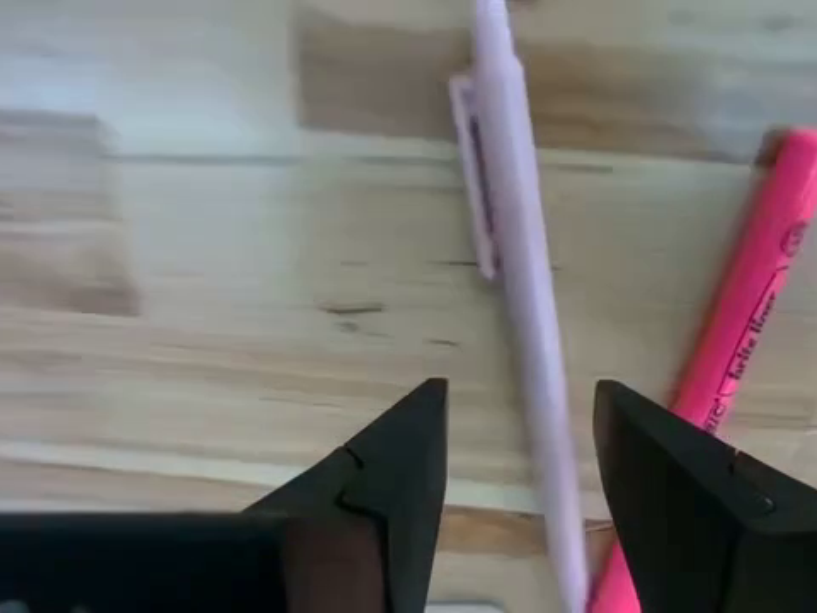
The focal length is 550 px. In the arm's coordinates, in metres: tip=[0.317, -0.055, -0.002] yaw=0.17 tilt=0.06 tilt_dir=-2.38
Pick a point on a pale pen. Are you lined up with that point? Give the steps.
Pale pen: at (519, 290)
Going straight down, the gripper lands at: (529, 373)
Offset right in the image ~ -0.003 m
Offset up in the image ~ 0.020 m
Image right, in the arm's axes = (cos(yaw), sin(yaw)) = (cos(0.17), sin(0.17)) = (0.986, 0.169)
Image up, in the arm's axes = (-sin(yaw), cos(yaw)) = (-0.169, 0.986)
Move = offset right * image right + offset up * image up = -0.003 * (0.986, 0.169) + 0.020 * (-0.169, 0.986) = (-0.006, 0.019) m
Target = tip + move = (0.317, -0.055) + (-0.006, 0.019) = (0.311, -0.036) m
Length of the move = sqrt((-0.006)**2 + 0.019**2) = 0.01992 m
Lined up (within 0.02 m)? 0.01992 < 0.02, so yes
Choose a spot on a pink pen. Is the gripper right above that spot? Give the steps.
Pink pen: at (732, 356)
Going straight down, the gripper lands at: (529, 373)
Offset right in the image ~ 0.042 m
Offset up in the image ~ 0.008 m
Image right, in the arm's axes = (cos(yaw), sin(yaw)) = (cos(0.17), sin(0.17)) = (0.986, 0.169)
Image up, in the arm's axes = (-sin(yaw), cos(yaw)) = (-0.169, 0.986)
Move = offset right * image right + offset up * image up = 0.042 * (0.986, 0.169) + 0.008 * (-0.169, 0.986) = (0.040, 0.015) m
Target = tip + move = (0.317, -0.055) + (0.040, 0.015) = (0.357, -0.040) m
Length of the move = sqrt(0.040**2 + 0.015**2) = 0.043 m
Lined up (within 0.02 m)? 0.043 >= 0.02, so no
